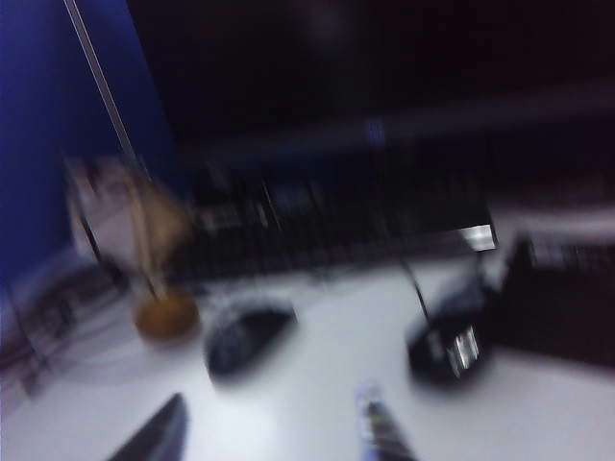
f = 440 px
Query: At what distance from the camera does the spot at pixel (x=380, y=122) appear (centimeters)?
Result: 54.4 centimeters
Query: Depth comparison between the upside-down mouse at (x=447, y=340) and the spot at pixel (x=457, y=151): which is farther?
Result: the spot at pixel (x=457, y=151)
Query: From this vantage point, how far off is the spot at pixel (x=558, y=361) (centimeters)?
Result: 35.4 centimeters
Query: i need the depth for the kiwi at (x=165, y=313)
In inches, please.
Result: 18.8 inches
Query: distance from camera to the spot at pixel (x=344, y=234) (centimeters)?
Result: 56.3 centimeters
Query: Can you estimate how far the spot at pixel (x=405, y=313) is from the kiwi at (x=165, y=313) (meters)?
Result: 0.258 meters
